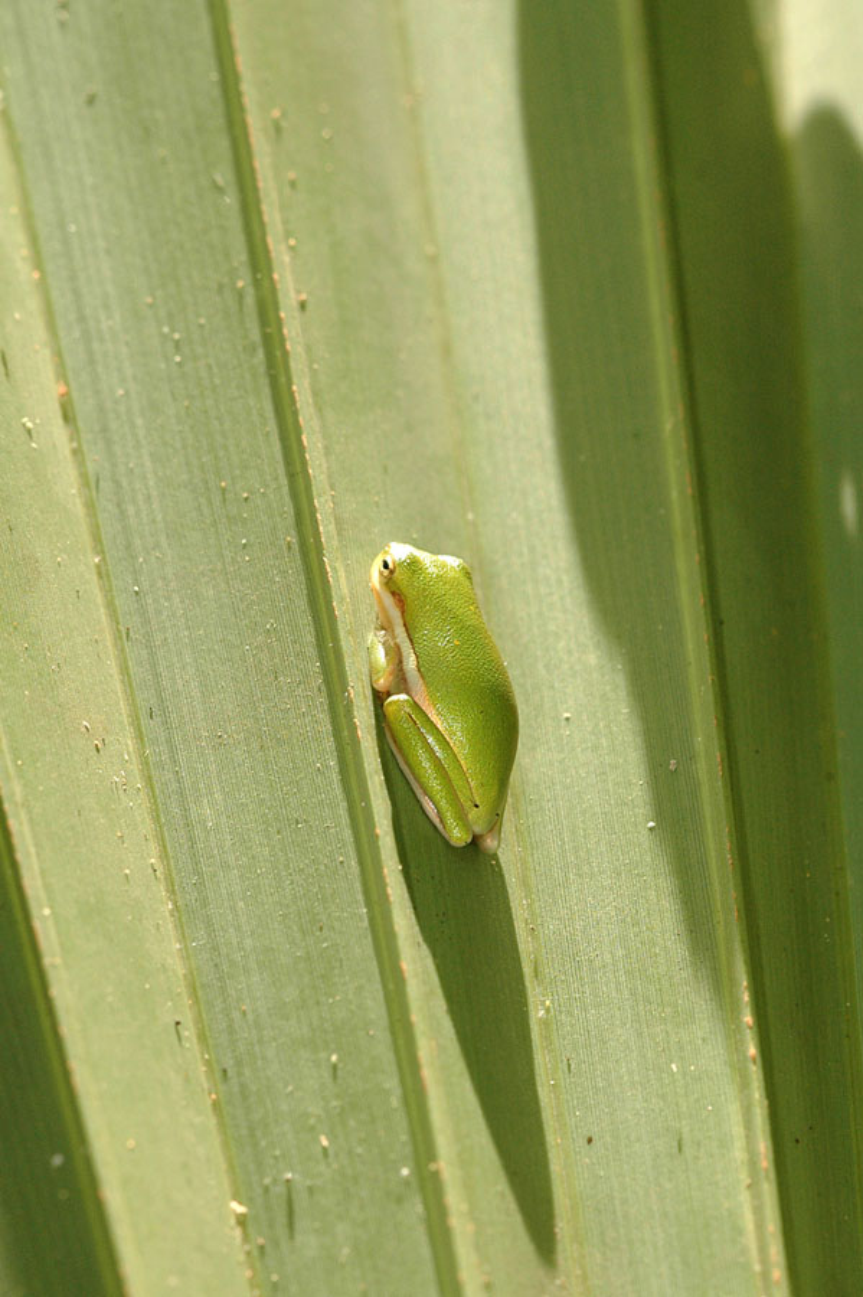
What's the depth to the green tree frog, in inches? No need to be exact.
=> 6 inches
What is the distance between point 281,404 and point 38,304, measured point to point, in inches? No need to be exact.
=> 1 inch
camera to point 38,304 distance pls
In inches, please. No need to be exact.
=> 6 inches
